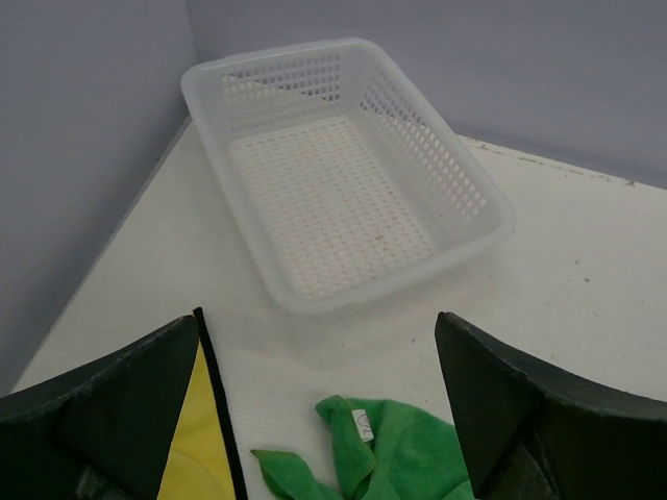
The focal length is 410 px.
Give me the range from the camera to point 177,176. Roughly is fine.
About 0.52 m.

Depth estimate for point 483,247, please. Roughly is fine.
I'd say 0.39 m.

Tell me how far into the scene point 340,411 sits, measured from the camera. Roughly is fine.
Close to 0.37 m.

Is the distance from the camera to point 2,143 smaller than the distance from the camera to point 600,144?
yes

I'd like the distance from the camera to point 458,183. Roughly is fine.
That's 0.46 m.

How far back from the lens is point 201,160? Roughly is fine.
I'd estimate 0.54 m.

